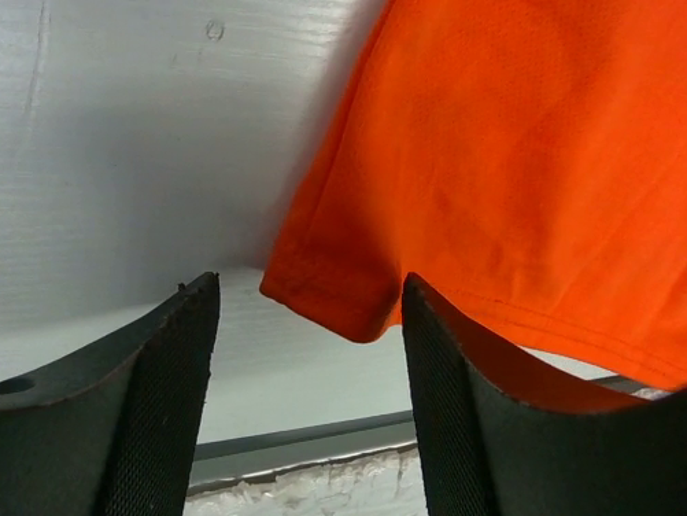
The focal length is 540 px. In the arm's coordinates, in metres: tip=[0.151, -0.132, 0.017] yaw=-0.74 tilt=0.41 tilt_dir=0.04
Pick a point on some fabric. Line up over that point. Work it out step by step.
Fabric: pixel (542, 147)
Going straight down, the gripper lands at: (298, 295)
Gap right in the image ≈ 0.074 m
Gap up in the image ≈ 0.036 m
Image right, in the arm's axes = (cos(yaw), sin(yaw)) = (cos(-0.74), sin(-0.74)) = (0.738, -0.674)
Image up, in the arm's axes = (-sin(yaw), cos(yaw)) = (0.674, 0.738)
Move = gap right * image right + gap up * image up = 0.074 * (0.738, -0.674) + 0.036 * (0.674, 0.738) = (0.079, -0.023) m
New position = tip + move = (0.151, -0.132) + (0.079, -0.023) = (0.230, -0.155) m
Distance to move = sqrt(0.079^2 + (-0.023)^2) = 0.082 m
Lined up already (within 0.02 m)? 0.082 >= 0.02, so no
